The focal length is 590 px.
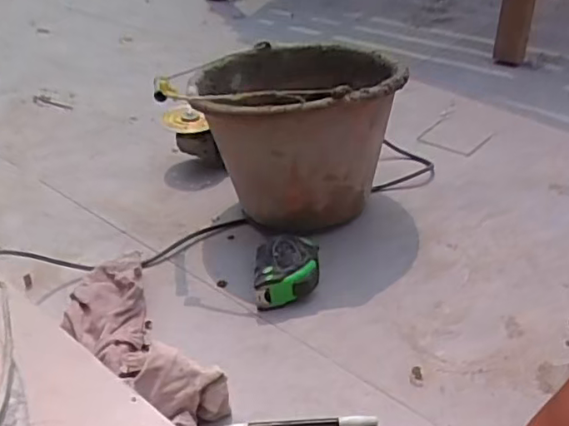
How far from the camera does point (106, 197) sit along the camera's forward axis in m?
0.88

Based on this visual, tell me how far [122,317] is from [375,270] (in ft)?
1.03

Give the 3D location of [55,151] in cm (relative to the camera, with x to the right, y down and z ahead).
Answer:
(-38.8, -10.4, 100.1)

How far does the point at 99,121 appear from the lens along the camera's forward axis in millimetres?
1081

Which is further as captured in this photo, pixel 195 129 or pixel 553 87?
pixel 553 87

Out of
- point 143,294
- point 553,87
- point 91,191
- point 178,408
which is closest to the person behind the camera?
point 178,408

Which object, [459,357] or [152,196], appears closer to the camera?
[459,357]

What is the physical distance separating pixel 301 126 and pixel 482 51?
0.81m

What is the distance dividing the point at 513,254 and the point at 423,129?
33.4 cm

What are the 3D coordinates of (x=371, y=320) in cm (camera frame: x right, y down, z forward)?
(9.9, 12.3, 67.1)

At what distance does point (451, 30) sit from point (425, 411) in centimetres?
106.6

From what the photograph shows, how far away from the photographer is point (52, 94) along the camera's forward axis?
3.859 ft

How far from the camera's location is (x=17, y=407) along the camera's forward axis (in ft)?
0.94

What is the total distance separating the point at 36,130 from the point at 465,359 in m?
0.84

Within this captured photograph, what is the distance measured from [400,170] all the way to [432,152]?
0.10m

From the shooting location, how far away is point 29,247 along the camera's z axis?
0.82 metres

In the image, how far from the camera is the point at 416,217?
831 millimetres

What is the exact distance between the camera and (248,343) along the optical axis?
0.66 metres

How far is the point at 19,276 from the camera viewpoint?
725 mm

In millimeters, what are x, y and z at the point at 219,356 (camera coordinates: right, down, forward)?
(-71, 156, 641)

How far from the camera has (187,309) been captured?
0.70 metres

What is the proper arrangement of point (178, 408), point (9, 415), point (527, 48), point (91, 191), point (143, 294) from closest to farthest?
1. point (9, 415)
2. point (178, 408)
3. point (143, 294)
4. point (91, 191)
5. point (527, 48)
